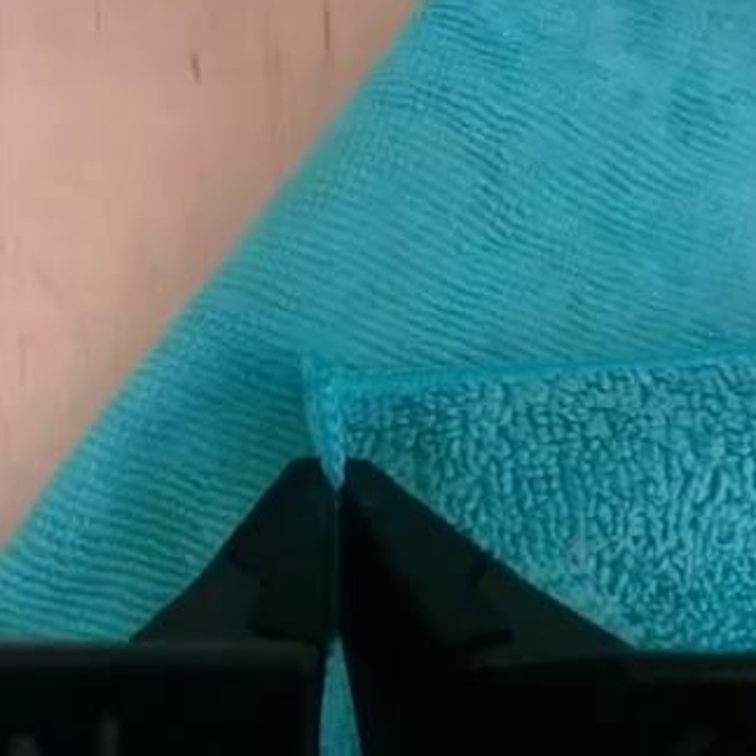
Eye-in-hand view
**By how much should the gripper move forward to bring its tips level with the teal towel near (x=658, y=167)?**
1.2 in

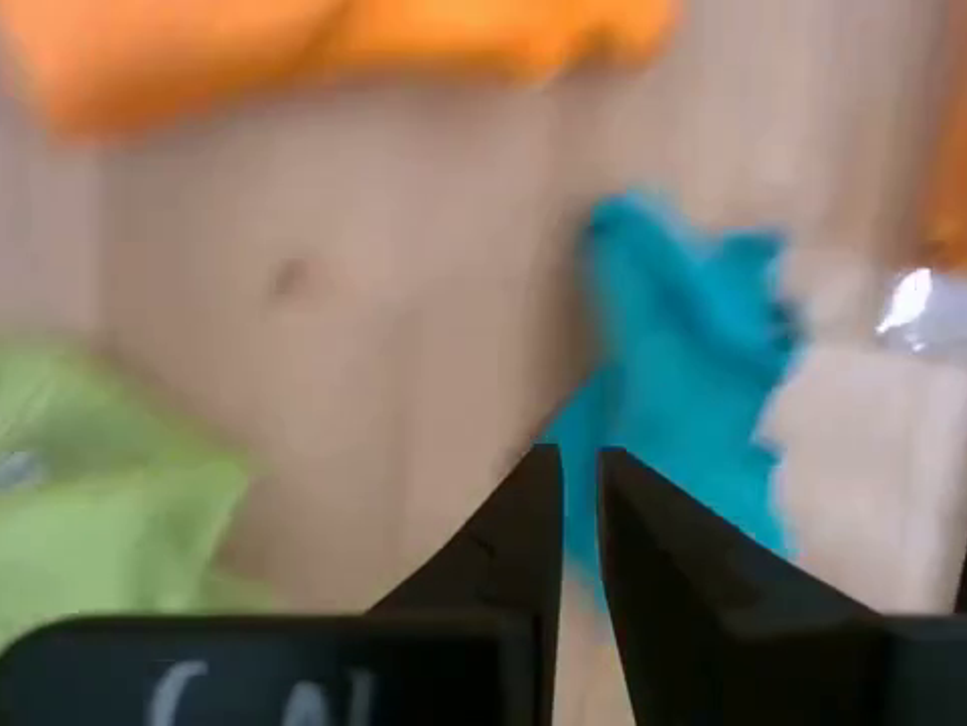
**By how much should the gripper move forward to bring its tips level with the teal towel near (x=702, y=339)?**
5.7 in

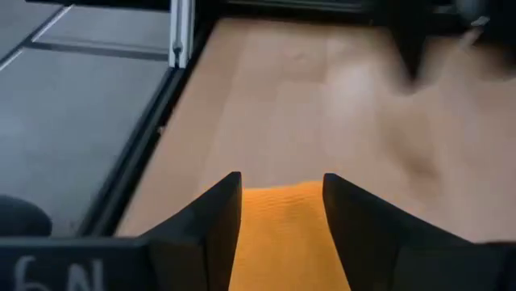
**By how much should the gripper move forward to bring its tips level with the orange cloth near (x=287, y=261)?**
1.0 in

